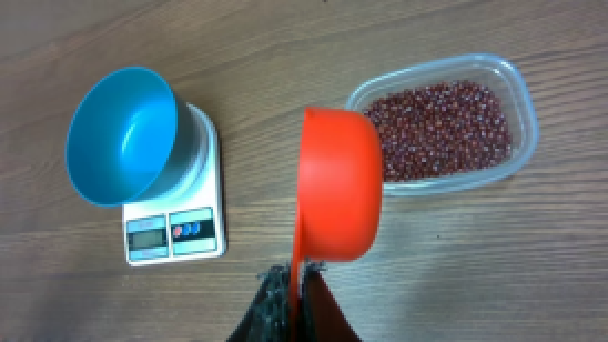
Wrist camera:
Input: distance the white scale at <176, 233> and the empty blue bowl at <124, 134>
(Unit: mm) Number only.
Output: 155
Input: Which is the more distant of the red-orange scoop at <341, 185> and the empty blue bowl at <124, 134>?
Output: empty blue bowl
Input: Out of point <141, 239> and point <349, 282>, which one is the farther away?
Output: point <141, 239>
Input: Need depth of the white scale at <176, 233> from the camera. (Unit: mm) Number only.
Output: 402
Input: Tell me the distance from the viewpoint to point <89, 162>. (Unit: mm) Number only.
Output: 389
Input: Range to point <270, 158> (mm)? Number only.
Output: 402
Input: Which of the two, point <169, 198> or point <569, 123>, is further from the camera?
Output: point <169, 198>
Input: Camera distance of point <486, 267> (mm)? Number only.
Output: 303
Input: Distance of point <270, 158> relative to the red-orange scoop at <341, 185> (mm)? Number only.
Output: 313
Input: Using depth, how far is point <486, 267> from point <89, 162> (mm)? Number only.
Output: 473
